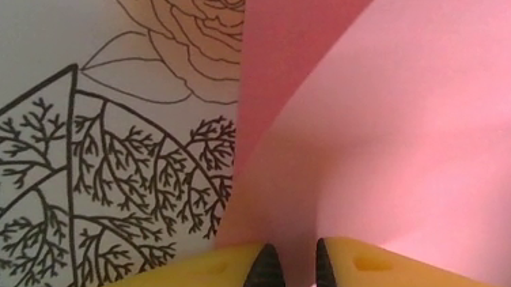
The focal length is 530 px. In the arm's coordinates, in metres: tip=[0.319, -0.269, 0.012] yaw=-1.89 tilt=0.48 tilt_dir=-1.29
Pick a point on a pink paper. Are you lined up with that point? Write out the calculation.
Pink paper: pixel (462, 133)
Spot straight below the gripper: (289, 260)
Gap right in the image ~ 0.035 m
Gap up in the image ~ 0.020 m
Image right, in the arm's axes = (cos(yaw), sin(yaw)) = (cos(-1.89), sin(-1.89)) = (-0.314, -0.949)
Image up, in the arm's axes = (-sin(yaw), cos(yaw)) = (0.949, -0.314)
Move = gap right * image right + gap up * image up = 0.035 * (-0.314, -0.949) + 0.020 * (0.949, -0.314) = (0.008, -0.039) m
New position = tip + move = (0.319, -0.269) + (0.008, -0.039) = (0.327, -0.308) m
Length of the move = sqrt(0.008**2 + (-0.039)**2) = 0.040 m
Lined up (within 0.02 m)? 0.040 >= 0.02, so no
